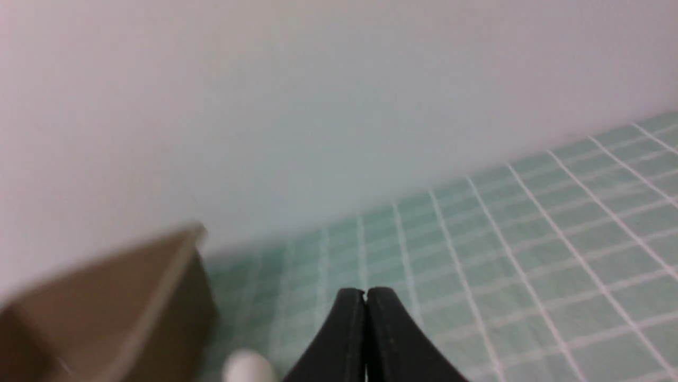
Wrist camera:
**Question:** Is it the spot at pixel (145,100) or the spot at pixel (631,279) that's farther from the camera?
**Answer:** The spot at pixel (145,100)

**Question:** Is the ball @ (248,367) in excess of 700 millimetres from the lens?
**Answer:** No

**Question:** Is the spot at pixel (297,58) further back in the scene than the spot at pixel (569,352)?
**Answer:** Yes

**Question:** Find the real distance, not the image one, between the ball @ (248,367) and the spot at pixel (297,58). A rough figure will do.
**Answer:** 311 millimetres

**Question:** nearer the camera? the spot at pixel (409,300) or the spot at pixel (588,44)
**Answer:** The spot at pixel (409,300)

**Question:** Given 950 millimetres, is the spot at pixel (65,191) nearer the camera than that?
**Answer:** Yes

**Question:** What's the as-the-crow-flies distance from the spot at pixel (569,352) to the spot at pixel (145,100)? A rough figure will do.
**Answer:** 472 millimetres

